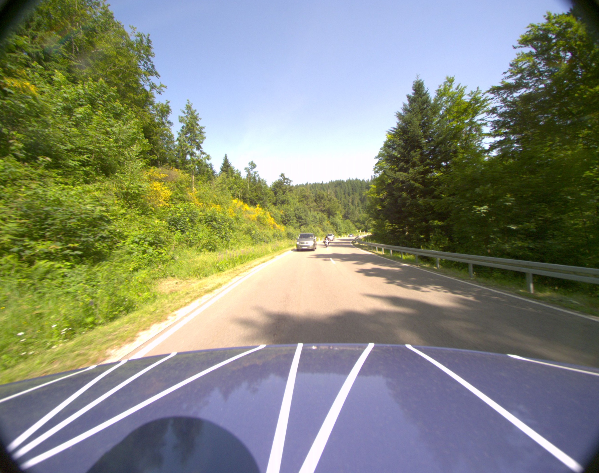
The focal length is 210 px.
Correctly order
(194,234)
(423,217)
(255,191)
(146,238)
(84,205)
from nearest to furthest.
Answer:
(84,205)
(146,238)
(194,234)
(423,217)
(255,191)

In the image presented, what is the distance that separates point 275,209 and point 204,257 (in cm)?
4892

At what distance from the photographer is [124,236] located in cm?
949

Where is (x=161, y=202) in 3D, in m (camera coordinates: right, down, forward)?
(-7.91, -2.04, 11.94)

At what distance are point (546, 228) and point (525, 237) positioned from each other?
26.4 inches

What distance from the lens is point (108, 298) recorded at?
4.99 m

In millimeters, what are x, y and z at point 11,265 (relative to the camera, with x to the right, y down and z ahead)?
(-7297, 675, 5315)

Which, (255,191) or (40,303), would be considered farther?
(255,191)

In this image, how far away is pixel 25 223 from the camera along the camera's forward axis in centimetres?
598

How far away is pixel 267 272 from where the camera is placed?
10.00 meters

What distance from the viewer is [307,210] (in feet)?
222

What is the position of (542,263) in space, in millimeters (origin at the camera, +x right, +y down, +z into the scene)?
(9661, 969, 8402)

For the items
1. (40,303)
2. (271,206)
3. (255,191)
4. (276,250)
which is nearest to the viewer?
(40,303)

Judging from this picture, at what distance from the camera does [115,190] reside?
36.0 feet

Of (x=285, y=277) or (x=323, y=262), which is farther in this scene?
(x=323, y=262)

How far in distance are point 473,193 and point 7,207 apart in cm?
1716

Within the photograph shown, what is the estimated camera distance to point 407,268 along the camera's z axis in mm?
10578

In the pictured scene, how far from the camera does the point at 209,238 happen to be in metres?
14.3

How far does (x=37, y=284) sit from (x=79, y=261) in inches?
69.0

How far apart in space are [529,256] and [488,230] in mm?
1699

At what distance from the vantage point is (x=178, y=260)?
32.0ft

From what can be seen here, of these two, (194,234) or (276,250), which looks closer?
(194,234)

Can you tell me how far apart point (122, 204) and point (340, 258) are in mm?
13448
